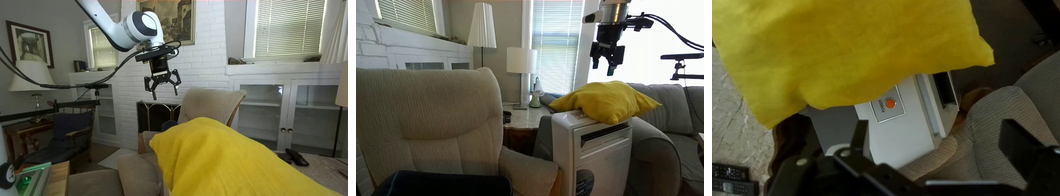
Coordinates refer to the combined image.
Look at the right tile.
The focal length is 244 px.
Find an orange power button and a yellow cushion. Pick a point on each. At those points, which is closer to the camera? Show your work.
Orange power button: at (890, 103), depth ≈ 38.2 cm
Yellow cushion: at (841, 41), depth ≈ 25.0 cm
Compare the depths: 25.0 < 38.2
Answer: yellow cushion
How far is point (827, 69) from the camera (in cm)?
27.3
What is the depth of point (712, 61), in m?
0.742
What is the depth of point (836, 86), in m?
0.283
